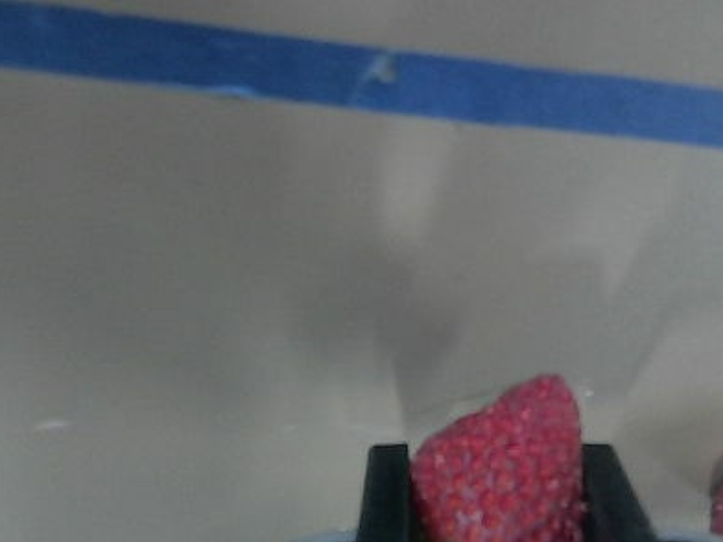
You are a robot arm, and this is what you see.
Question: Report the depth difference of the spot at pixel (227, 496) with respect to the spot at pixel (347, 30). (Unit: m) Just the number.
Answer: 0.053

Question: Find the distance between the spot at pixel (98, 290) and the camera. (Unit: m) Just the number.
Answer: 0.145

Question: How far away does the spot at pixel (318, 170) sit from the point where this was shot (m)? Just the number.
Answer: 0.135

Question: Work out how far the spot at pixel (32, 301) is from the camera's viewpoint. (Unit: m) Just the number.
Answer: 0.145

Question: Compute the depth of the spot at pixel (526, 507) in camera coordinates. (Unit: m) Just the number.
Answer: 0.131

Question: Please verify whether the lens is less than 0.3 meters from the spot at pixel (155, 244).
Answer: yes

